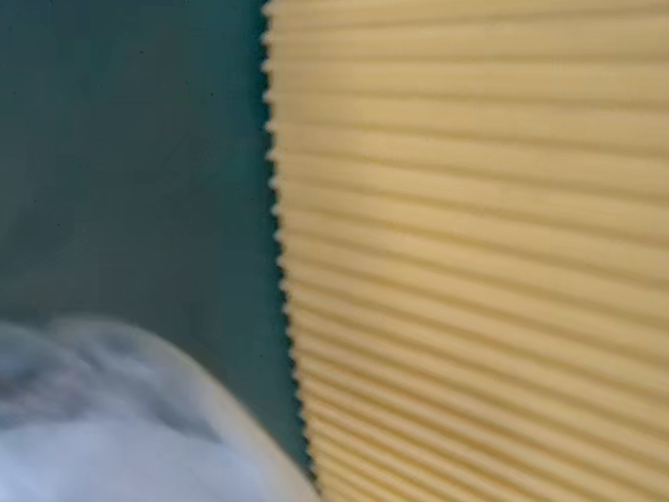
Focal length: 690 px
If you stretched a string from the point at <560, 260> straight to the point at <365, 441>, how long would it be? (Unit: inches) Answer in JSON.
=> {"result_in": 2.3}
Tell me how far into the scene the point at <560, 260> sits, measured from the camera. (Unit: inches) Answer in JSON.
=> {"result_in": 4.2}
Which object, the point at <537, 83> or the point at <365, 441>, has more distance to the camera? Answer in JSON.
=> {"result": "point at <365, 441>"}
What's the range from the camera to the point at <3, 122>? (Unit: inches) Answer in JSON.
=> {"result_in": 3.5}
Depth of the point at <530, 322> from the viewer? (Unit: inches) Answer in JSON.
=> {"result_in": 4.5}
